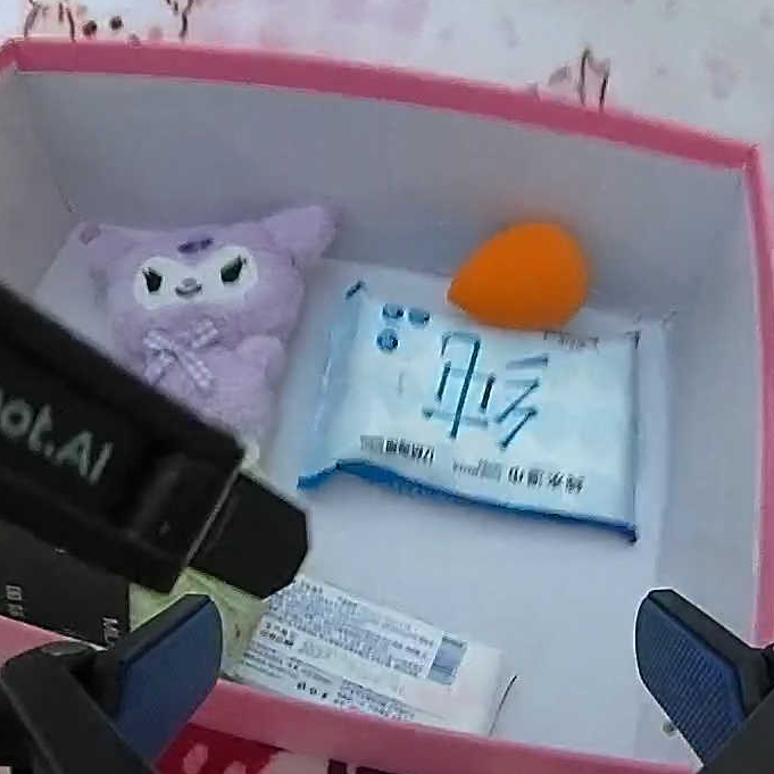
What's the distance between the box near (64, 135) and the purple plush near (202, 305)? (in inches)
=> 4.0 inches
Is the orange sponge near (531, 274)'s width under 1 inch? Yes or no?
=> no
